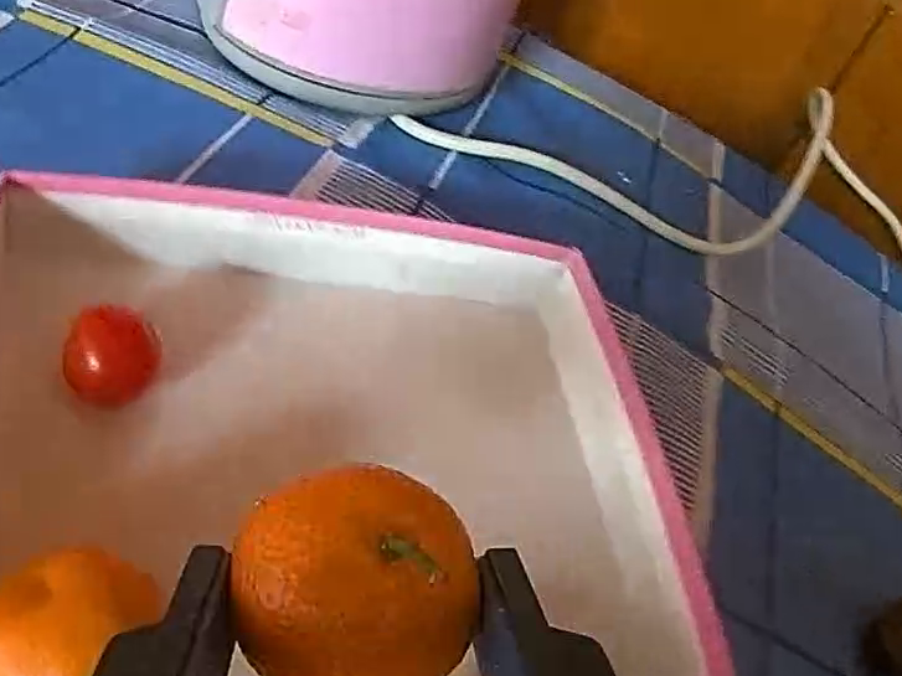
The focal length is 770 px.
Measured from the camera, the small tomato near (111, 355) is 18.4 centimetres away.
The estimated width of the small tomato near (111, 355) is 2.6 centimetres.
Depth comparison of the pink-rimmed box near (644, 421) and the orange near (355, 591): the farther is the pink-rimmed box.
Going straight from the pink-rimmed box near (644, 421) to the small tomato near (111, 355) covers 15.1 centimetres.
